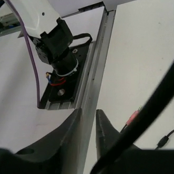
How far from the camera would you say the spot at x=62, y=153 is? Use a full sentence. By my estimate, the spot at x=62, y=153 is 7.2 centimetres from the camera.
Is the camera more than 84 centimetres away from the spot at x=98, y=98? no
Depth reading at the spot at x=163, y=9? Use a full sentence. The distance between the lens and the spot at x=163, y=9 is 56.3 centimetres.
From this vantage point, how far off is the spot at x=23, y=165? Use a full sentence. The camera sees the spot at x=23, y=165 at a depth of 3.8 centimetres.
Can you tell how far the spot at x=10, y=86 is from the camera? Use a full sentence. Along the camera's viewing axis, the spot at x=10, y=86 is 63.9 centimetres out.
